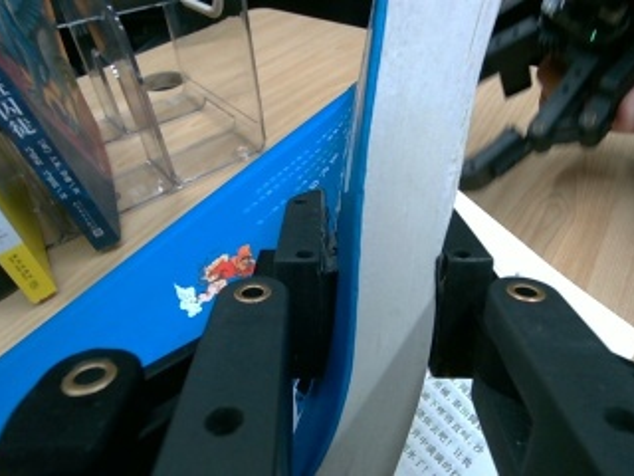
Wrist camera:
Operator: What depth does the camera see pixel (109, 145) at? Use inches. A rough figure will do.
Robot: 15 in
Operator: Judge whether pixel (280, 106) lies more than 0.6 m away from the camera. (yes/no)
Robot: no
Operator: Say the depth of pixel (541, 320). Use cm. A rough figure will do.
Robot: 7 cm
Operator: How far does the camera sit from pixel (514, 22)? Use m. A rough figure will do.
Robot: 0.25 m
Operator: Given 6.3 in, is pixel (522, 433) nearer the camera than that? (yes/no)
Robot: yes
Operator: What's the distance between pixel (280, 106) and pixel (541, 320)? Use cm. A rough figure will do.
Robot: 38 cm
